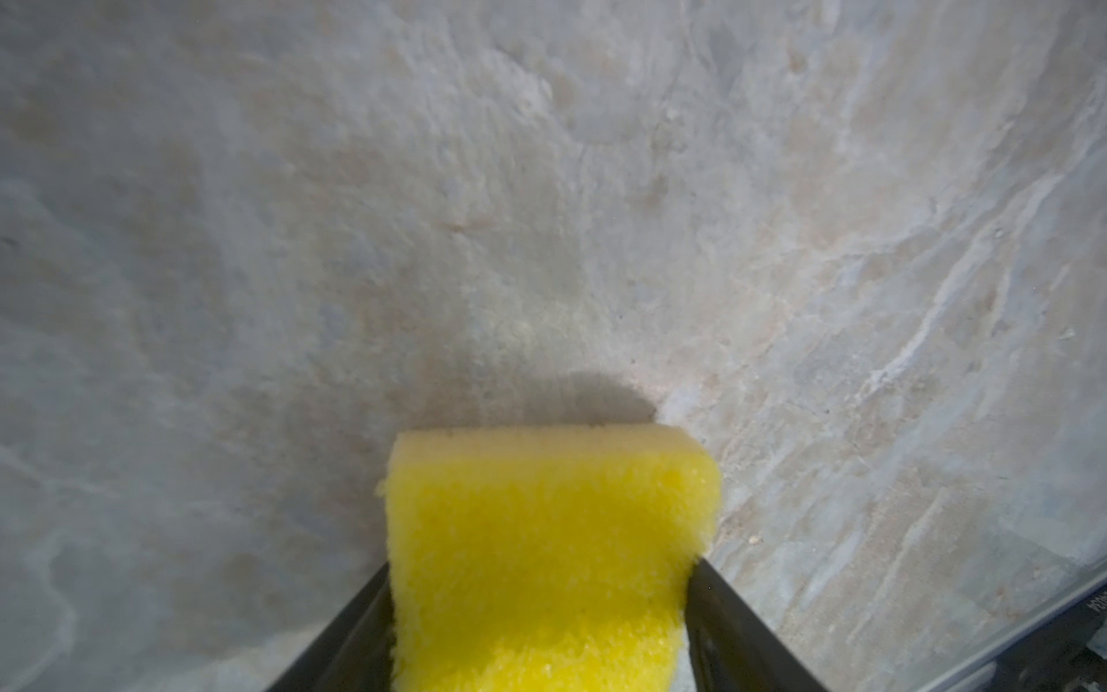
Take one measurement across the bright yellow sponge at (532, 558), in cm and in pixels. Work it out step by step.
Real span: about 6.5 cm
Edges: (388, 558), (698, 558)
Span in pixels = 698 - 388 = 310 px
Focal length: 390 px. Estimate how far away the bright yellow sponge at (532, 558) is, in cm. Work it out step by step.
Distance from the camera = focal length * real span / span in pixels = 390 * 6.5 / 310 = 8.2 cm
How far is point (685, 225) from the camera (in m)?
0.09
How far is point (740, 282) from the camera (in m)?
0.10
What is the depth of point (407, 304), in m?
0.08
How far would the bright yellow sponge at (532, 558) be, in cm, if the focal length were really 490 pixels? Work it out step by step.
Distance from the camera = focal length * real span / span in pixels = 490 * 6.5 / 310 = 10.3 cm
